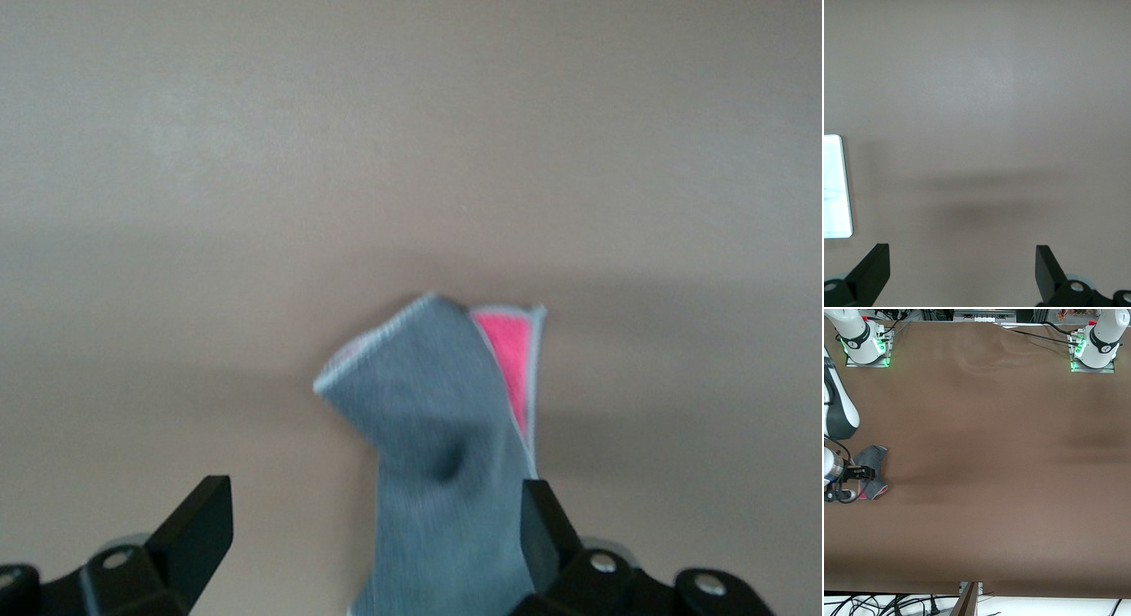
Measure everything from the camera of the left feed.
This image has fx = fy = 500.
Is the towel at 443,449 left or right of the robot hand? Right
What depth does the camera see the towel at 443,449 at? 26.2 cm
